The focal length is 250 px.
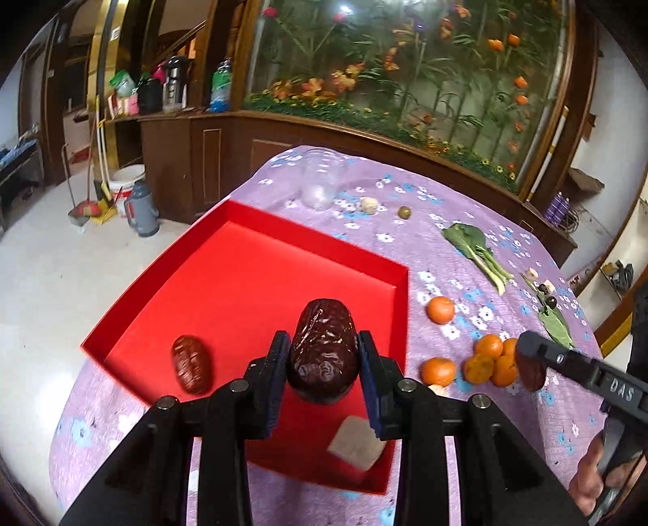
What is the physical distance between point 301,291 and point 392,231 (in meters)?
0.215

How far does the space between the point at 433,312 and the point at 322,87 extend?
4.133 ft

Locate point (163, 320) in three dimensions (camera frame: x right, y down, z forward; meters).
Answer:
(-0.141, 0.042, 0.183)

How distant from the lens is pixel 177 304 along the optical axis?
0.199m

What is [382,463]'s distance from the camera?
129 millimetres

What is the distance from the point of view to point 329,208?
0.401 m

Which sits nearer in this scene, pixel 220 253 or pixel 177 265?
pixel 177 265

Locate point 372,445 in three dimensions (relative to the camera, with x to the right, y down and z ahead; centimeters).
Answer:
(3.2, 11.0, 12.9)

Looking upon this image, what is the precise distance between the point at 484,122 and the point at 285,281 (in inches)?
58.90

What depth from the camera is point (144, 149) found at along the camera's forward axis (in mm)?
1113

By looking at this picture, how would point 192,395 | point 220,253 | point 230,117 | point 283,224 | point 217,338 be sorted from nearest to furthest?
point 192,395 < point 217,338 < point 220,253 < point 283,224 < point 230,117

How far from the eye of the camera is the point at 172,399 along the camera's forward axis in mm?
65

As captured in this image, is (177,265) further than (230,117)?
No

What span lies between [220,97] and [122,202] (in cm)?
96.2

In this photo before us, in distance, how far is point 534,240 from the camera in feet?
1.936

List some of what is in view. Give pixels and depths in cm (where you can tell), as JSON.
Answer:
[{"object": "olive-green fruit", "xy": [404, 211], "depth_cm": 43.3}, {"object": "red tray", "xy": [259, 283], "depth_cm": 24.5}, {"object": "clear plastic cup", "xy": [322, 184]}]

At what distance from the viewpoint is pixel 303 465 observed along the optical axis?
0.443 feet

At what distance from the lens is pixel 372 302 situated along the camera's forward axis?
0.877ft
